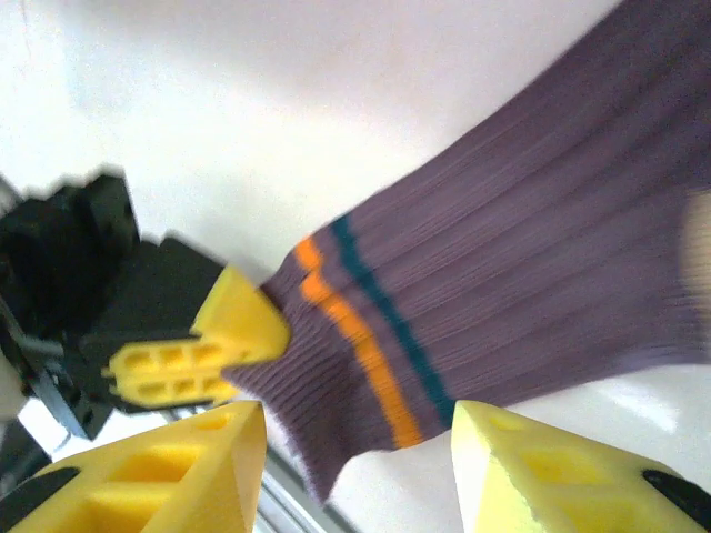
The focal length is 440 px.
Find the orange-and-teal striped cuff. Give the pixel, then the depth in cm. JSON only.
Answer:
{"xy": [372, 334], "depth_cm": 18.0}

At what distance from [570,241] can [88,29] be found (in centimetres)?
34.5

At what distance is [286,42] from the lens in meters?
0.194

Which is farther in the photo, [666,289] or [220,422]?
[666,289]

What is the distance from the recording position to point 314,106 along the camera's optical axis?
19.2cm

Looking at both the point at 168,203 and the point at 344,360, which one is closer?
the point at 344,360

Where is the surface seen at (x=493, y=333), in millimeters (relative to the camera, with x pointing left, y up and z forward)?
(-52, -25, 161)

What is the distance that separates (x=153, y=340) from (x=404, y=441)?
0.106 metres

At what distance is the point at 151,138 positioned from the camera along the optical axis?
0.937 ft

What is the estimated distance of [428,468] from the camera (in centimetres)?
20.1

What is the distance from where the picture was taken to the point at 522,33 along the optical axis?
0.439 feet

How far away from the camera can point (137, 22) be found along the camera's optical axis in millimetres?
265

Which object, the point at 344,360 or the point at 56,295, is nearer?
the point at 56,295

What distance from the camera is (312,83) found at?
7.49 inches

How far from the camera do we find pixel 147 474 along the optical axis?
72 millimetres

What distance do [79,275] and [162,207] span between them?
0.150m

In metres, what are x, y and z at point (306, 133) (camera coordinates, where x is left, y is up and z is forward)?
(0.022, 0.061, 0.199)

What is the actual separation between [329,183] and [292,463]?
17.6 cm
